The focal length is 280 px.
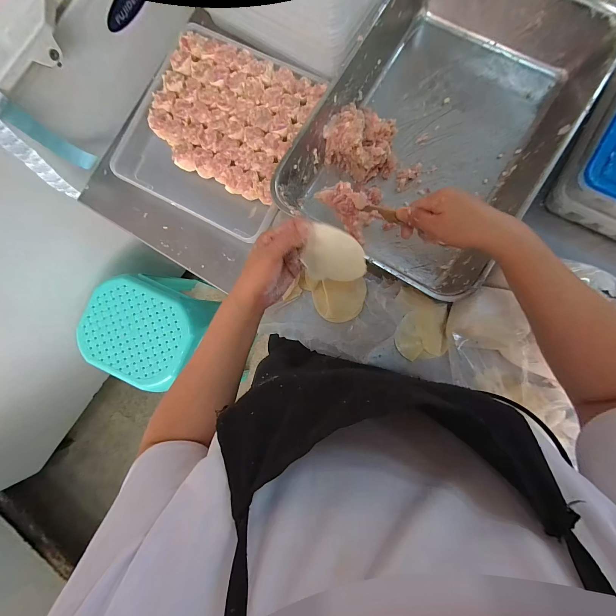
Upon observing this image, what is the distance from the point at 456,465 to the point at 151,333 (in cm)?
76.9

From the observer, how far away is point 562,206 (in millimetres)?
431

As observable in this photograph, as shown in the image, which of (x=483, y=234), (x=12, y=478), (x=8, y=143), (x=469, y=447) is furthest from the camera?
(x=12, y=478)

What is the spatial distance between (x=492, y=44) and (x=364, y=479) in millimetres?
680

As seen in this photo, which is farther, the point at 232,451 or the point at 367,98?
the point at 367,98

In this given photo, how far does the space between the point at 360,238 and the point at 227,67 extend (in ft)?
1.294

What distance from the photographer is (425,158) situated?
48.0cm

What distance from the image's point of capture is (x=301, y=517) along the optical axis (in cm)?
17.2

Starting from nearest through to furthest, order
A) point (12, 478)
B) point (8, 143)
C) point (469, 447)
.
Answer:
point (469, 447) → point (8, 143) → point (12, 478)

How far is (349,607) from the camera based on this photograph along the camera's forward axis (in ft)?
0.454

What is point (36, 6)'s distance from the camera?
0.426 m

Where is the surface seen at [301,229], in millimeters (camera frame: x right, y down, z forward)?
(-7, -90, 320)

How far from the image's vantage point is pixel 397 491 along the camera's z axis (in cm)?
18.1

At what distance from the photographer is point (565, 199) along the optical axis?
422 millimetres

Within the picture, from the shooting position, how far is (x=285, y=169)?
429mm

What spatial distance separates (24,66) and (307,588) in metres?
0.750

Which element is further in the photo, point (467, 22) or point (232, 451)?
point (467, 22)

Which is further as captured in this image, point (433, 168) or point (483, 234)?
point (433, 168)

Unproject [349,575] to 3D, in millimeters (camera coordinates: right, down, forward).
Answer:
(21, 140, 147)

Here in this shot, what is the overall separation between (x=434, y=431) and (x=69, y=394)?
4.374ft

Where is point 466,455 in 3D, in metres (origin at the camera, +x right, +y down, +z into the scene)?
(0.112, 0.103, 0.198)

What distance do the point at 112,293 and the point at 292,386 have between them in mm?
745

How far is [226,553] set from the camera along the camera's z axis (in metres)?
0.158
